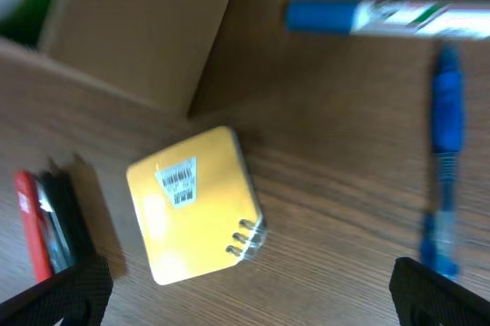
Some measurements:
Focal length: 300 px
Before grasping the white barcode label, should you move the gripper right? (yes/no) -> No.
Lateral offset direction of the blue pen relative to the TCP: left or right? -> To grasp the blue pen, the jaws have to slide right.
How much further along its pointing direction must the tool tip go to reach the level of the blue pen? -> The fingertips would draw level with the blue pen after a forward move of 7 cm.
